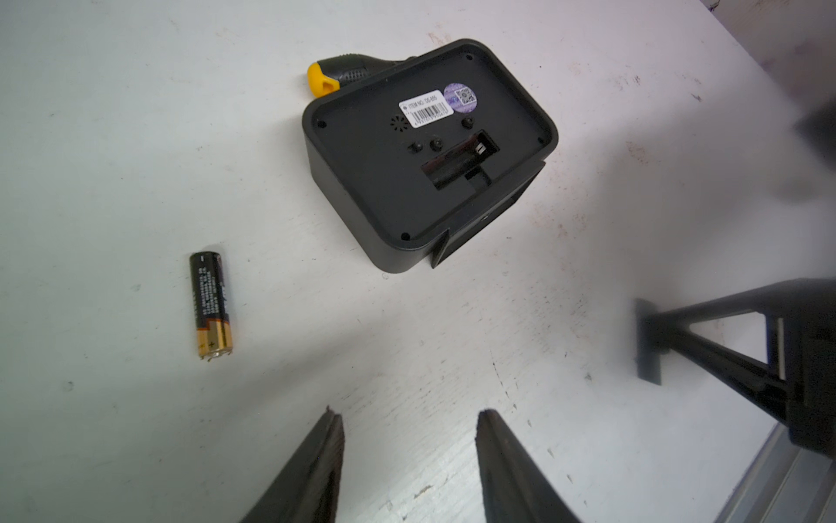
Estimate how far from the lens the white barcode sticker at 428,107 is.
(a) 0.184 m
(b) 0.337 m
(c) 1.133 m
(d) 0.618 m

(a) 0.184 m

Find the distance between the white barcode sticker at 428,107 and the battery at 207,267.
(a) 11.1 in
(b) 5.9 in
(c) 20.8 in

(b) 5.9 in

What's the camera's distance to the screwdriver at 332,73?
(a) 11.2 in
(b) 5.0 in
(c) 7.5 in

(c) 7.5 in

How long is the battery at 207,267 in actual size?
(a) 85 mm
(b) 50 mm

(b) 50 mm

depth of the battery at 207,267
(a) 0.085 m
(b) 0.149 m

(b) 0.149 m

